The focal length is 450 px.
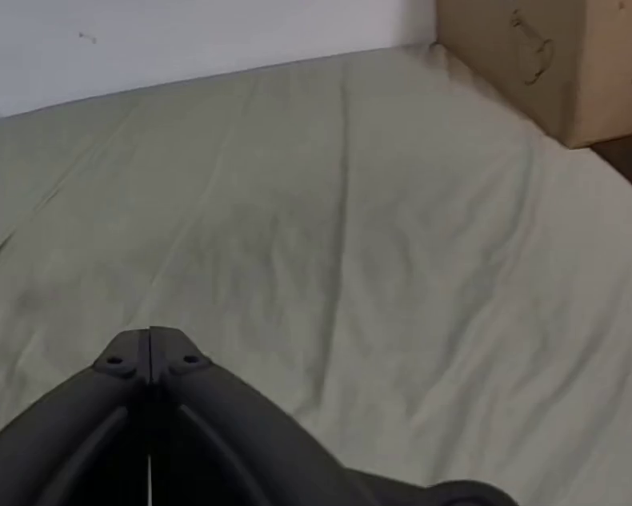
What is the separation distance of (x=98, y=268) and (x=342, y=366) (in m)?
0.33

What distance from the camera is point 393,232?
582 millimetres

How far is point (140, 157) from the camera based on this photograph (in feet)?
2.51

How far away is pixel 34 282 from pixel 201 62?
77.3cm

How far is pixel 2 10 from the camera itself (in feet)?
2.78

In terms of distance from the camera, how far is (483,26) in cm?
88.1

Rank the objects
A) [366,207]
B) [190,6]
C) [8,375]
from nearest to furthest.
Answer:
[8,375], [366,207], [190,6]

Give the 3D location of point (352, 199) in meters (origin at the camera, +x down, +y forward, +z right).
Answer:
(-0.071, 0.637, 0.051)

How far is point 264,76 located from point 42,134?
556mm

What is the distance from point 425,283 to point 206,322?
24.3 cm

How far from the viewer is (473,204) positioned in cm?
61.4

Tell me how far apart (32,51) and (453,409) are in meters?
1.22

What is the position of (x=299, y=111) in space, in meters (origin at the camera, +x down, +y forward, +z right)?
(-0.270, 0.863, -0.025)

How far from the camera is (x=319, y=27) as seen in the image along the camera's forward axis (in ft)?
3.51

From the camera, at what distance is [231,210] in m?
0.63

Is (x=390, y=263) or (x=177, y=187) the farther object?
(x=177, y=187)

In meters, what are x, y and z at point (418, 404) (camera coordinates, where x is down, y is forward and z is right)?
(0.137, 0.410, 0.099)

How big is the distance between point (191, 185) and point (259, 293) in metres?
0.26

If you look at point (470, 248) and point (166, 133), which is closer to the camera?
point (470, 248)

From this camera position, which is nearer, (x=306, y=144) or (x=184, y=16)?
(x=306, y=144)

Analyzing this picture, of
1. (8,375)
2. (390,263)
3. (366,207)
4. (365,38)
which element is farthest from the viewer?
(365,38)

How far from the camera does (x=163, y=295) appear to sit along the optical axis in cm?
51.2

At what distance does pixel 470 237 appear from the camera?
0.57m
